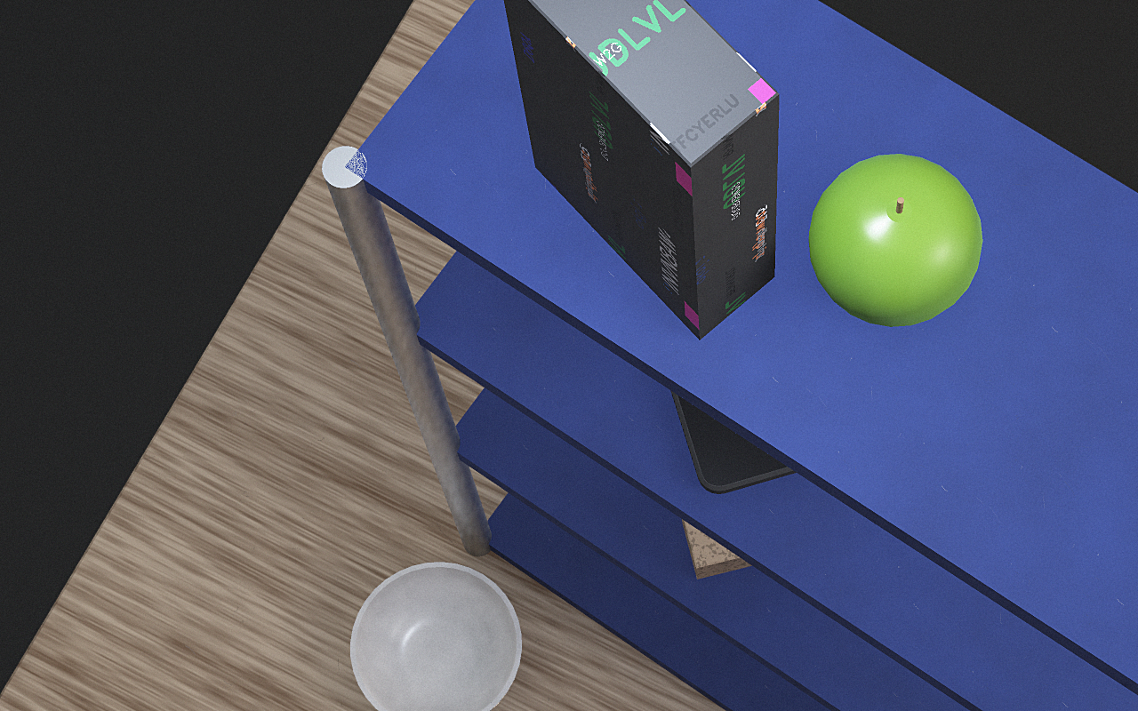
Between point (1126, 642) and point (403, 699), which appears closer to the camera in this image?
point (1126, 642)

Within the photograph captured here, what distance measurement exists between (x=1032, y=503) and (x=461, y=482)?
0.514 metres

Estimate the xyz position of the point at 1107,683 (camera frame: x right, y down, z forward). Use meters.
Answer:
(0.234, 0.143, 1.197)

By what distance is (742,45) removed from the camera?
110.2cm

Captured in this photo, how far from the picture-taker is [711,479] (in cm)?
122.9

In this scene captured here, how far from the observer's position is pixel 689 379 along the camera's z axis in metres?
1.057

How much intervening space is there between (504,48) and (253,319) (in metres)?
0.617

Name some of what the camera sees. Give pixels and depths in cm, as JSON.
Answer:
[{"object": "bowl", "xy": [436, 641], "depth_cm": 161.5}]

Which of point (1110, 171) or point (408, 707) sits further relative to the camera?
point (1110, 171)

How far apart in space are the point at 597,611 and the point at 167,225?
37.90 inches

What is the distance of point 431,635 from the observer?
1.617 m

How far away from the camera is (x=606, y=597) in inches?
63.27

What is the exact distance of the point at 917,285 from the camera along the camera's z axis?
3.320 ft

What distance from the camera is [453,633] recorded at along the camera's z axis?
1616 mm

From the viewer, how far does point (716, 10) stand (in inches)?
43.60

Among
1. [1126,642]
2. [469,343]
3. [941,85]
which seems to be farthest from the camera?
[469,343]

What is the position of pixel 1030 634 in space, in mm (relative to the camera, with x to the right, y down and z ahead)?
(203, 122, 1206)

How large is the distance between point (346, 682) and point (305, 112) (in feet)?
3.157
